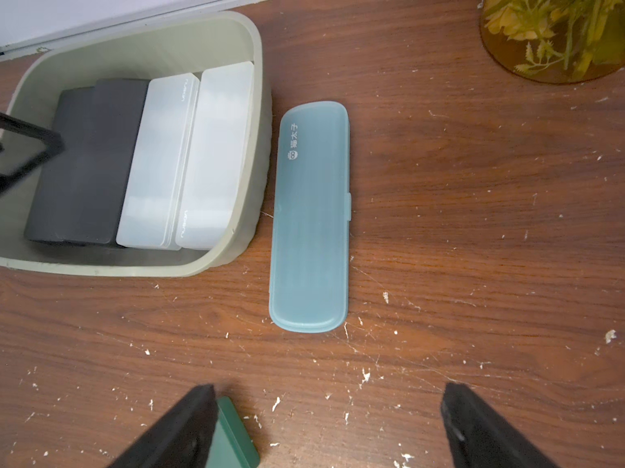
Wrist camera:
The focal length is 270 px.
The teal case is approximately 7.6 cm in width.
